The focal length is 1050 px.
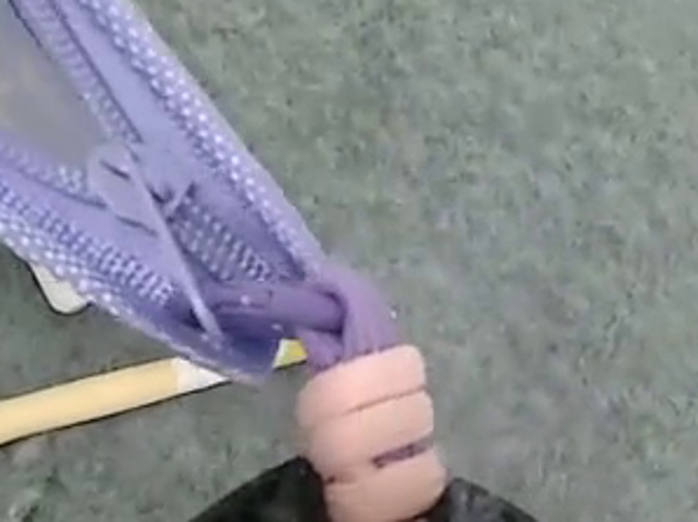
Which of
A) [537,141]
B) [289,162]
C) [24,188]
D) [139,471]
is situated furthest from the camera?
[537,141]

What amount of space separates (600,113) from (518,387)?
12.8cm

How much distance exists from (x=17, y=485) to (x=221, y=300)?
167 millimetres

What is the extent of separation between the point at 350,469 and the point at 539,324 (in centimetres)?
25.8

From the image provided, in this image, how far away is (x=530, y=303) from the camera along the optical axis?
0.37 m

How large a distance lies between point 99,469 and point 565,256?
18.7cm

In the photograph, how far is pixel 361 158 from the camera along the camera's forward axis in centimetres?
36.3

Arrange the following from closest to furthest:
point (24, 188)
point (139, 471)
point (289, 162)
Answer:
1. point (24, 188)
2. point (139, 471)
3. point (289, 162)

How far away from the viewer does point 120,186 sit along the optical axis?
0.444ft

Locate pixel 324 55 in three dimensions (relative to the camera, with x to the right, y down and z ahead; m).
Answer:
(-0.008, -0.071, 0.370)

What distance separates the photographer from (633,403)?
1.244ft

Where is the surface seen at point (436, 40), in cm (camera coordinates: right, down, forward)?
(3.3, -8.2, 39.7)

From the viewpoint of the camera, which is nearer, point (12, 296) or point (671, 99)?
point (12, 296)

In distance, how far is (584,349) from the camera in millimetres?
377

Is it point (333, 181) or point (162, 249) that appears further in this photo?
point (333, 181)

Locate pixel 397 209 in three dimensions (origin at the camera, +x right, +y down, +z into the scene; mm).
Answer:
(16, -18, 362)

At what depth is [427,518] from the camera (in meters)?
0.12

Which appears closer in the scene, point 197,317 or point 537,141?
point 197,317

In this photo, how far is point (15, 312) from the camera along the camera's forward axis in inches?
11.59

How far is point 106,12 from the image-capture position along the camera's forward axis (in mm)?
132

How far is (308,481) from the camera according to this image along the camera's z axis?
0.410ft
